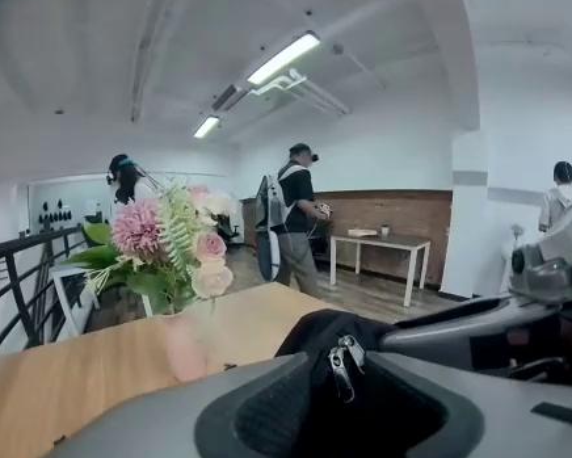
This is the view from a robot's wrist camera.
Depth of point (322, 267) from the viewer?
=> approx. 349 cm
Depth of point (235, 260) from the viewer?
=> approx. 444 cm
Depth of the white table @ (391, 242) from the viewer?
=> approx. 210 cm
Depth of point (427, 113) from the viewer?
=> approx. 214 cm
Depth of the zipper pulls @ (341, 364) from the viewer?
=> approx. 10 cm
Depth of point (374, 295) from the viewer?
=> approx. 219 cm
